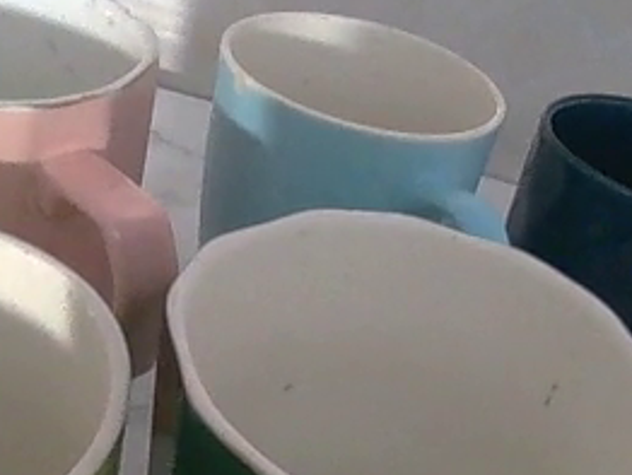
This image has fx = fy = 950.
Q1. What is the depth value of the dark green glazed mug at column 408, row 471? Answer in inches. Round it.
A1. 8

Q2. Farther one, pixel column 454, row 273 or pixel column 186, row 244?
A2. pixel column 186, row 244

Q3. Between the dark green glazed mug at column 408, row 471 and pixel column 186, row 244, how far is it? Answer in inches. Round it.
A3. 7

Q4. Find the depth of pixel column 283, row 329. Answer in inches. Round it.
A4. 7

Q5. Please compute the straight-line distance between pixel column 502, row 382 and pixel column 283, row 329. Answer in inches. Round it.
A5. 2

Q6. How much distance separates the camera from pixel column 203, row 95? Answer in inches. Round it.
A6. 21

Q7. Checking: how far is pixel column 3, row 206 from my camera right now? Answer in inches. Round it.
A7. 8

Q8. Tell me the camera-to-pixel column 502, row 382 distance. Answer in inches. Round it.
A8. 7

